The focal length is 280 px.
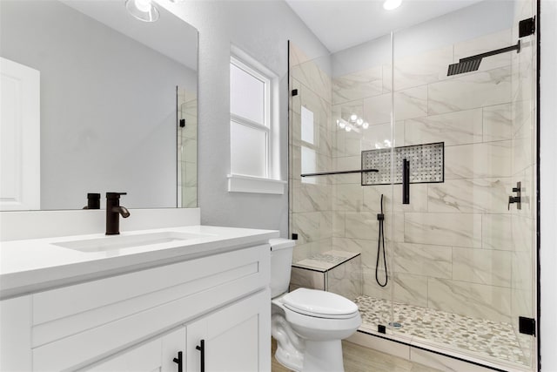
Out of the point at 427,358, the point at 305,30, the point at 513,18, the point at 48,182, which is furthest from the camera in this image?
the point at 305,30

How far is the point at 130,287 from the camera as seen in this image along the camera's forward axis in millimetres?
666

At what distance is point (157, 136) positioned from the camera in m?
1.35

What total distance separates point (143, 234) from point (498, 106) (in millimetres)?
2534

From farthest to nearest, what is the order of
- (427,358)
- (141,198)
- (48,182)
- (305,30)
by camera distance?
(305,30), (427,358), (141,198), (48,182)

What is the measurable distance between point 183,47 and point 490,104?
2.22 metres

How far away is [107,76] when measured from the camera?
3.83 ft

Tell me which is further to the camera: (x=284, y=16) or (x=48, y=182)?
(x=284, y=16)

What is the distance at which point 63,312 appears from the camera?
1.84 feet

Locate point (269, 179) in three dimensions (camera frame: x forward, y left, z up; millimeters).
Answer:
(2064, 67, 45)

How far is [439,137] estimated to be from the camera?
2.36 metres

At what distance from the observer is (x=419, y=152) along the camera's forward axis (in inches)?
95.0

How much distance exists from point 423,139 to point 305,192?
43.4 inches

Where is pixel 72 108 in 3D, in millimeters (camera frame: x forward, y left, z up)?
(1054, 767, 289)

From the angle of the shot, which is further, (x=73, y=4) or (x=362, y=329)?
(x=362, y=329)

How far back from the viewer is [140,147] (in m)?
1.28

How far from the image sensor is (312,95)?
2549 millimetres

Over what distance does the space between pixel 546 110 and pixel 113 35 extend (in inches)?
75.2

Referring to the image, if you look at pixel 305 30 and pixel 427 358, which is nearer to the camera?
pixel 427 358

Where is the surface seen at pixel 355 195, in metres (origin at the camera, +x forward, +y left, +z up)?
(2.43, -0.66, -0.08)

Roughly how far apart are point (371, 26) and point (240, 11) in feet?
4.57

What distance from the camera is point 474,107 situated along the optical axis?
223 cm

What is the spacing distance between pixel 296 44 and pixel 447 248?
7.07 ft
